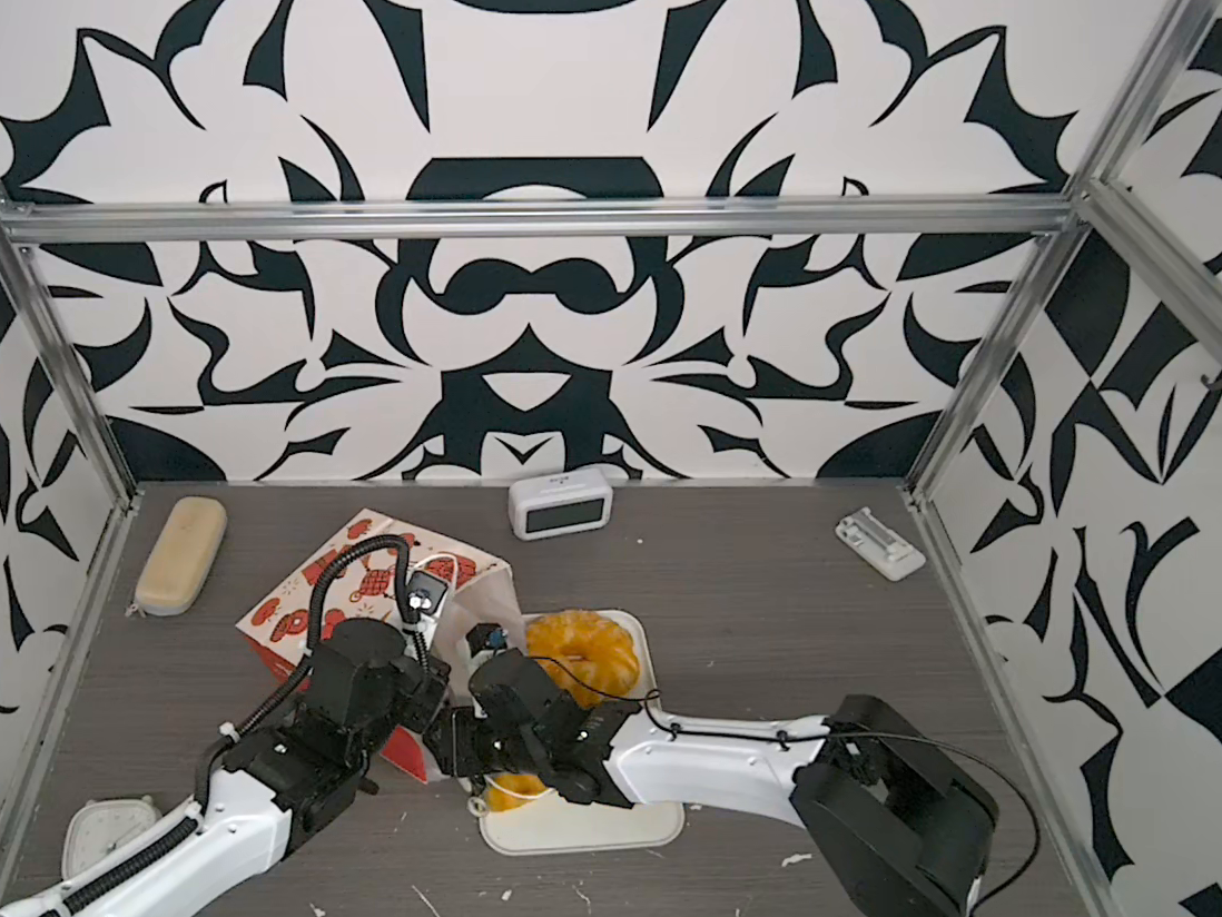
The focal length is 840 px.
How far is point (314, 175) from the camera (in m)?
0.931
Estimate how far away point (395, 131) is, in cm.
89.7
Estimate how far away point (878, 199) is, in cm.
96.2
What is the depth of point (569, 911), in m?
0.857
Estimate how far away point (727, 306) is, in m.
1.069
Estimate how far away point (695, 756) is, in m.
0.596
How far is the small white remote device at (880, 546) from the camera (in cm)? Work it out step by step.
Edge pixels: (846, 515), (914, 576)
Real size ≈ 11.9 cm
Size in the image = √((914 - 846)² + (576 - 515)²) = 91 px
Depth = focal length × real size / size in the image = 840 × 11.9 / 91 = 109.8 cm
